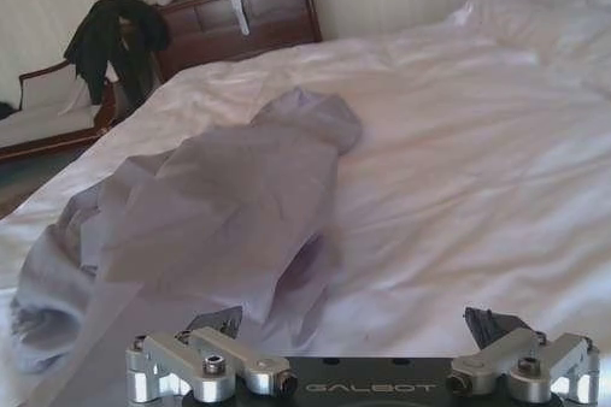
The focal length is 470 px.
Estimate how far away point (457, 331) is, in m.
0.37
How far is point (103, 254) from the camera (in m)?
0.36
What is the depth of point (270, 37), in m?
3.18
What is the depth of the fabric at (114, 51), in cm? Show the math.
Physical size ≈ 70.6 cm
Opposite edges: (93, 102), (137, 0)
Apparent size = √((137 − 93)² + (102 − 0)²) = 111 px
Distance from the camera = focal length × physical size / apparent size = 470 × 70.6 / 111 = 298.9 cm
